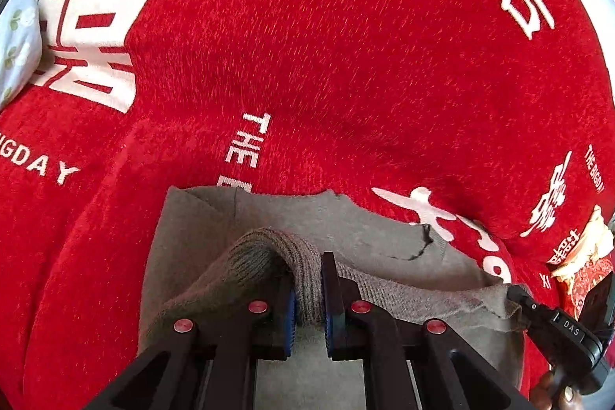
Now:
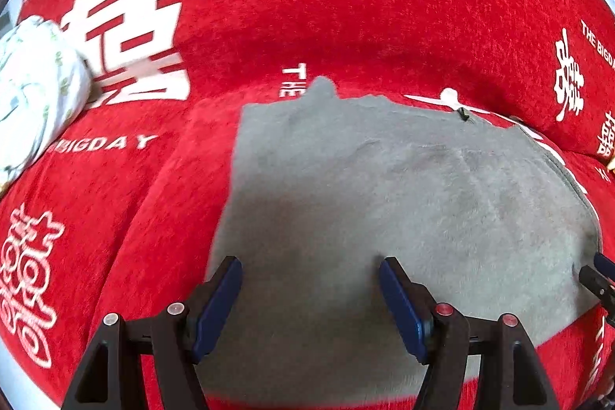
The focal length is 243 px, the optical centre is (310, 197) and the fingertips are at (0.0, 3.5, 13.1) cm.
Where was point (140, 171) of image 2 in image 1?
[55, 217]
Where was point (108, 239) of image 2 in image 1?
[25, 300]
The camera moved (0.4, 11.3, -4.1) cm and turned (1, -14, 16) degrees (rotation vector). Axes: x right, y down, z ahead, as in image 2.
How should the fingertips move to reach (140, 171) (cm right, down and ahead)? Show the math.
Same point in image 1: (55, 217)
Lens distortion: too large to triangulate
Depth ~ 22.2 cm
Right of the camera ~ -19.1 cm
Down from the camera ~ -2.9 cm
Offset = (right, down, depth) - fingertips = (-19.1, -2.9, 22.2) - (0.0, 3.5, 13.1) = (-19.1, -6.4, 9.1) cm
If I closed now, would that point be between the fingertips? no
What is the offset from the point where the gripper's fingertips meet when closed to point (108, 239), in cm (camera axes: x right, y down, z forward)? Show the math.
Same point in image 1: (25, 300)
Lens distortion: too large to triangulate
Depth ~ 16.5 cm
Right of the camera ~ -18.9 cm
Down from the camera ~ 3.9 cm
Offset = (right, down, depth) - fingertips = (-18.9, 3.9, 16.5) - (0.0, 3.5, 13.1) = (-18.9, 0.4, 3.4) cm
If I closed now, would that point be between the fingertips? no
